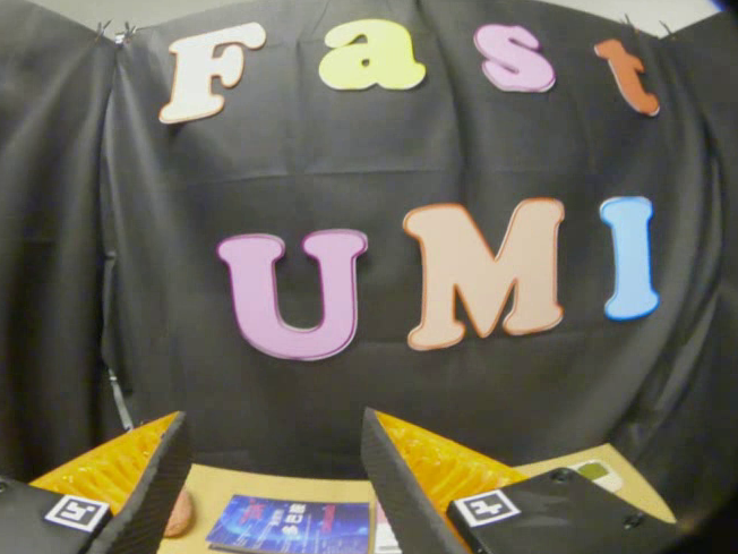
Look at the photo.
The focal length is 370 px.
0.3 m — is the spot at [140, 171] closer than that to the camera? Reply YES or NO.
NO

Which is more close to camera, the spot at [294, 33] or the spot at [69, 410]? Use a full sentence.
Between the spot at [294, 33] and the spot at [69, 410], the one closer to the camera is the spot at [69, 410].

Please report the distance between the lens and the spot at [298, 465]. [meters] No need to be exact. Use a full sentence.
From the lens, the spot at [298, 465] is about 0.79 m away.

